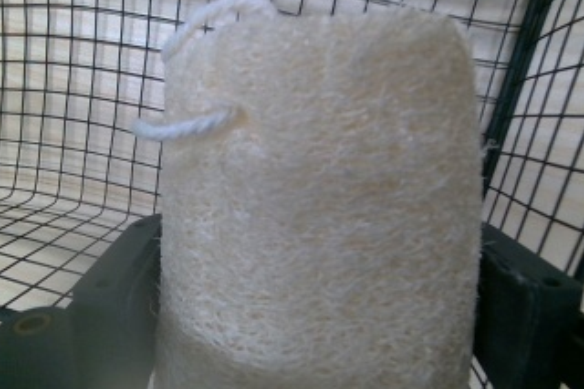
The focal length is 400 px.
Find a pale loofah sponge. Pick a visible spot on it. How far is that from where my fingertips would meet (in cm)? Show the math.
Where the fingertips would meet: at (300, 236), depth ≈ 11.2 cm
Pale loofah sponge: at (322, 196), depth ≈ 6.1 cm
Forward = object depth - fingertip depth = 6.1 - 11.2 = -5.1 cm
Right of the fingertips ≈ -0.1 cm
Down from the fingertips ≈ -0.9 cm
Distance = sqrt(forward^2 + right^2 + down^2) = sqrt((-5.1)^2 + (-0.1)^2 + (-0.9)^2) = 5.2 cm
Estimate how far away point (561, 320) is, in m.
0.066
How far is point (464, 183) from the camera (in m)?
0.064
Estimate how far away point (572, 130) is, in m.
0.146
